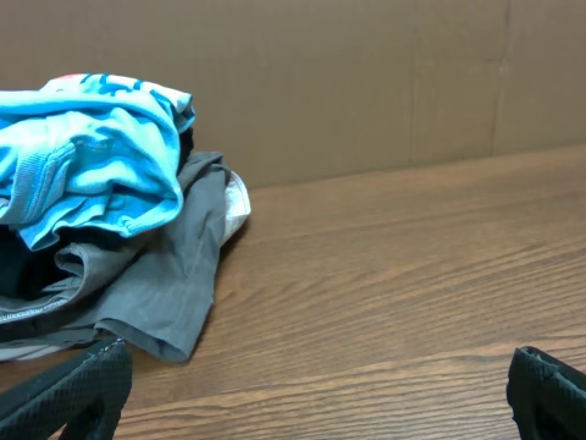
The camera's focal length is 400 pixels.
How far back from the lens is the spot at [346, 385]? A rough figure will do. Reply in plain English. The image puts the spot at [346, 385] at a depth of 29 cm.
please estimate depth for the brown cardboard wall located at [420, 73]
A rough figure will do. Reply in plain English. The camera sees the brown cardboard wall located at [420, 73] at a depth of 57 cm.
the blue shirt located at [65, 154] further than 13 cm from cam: Yes
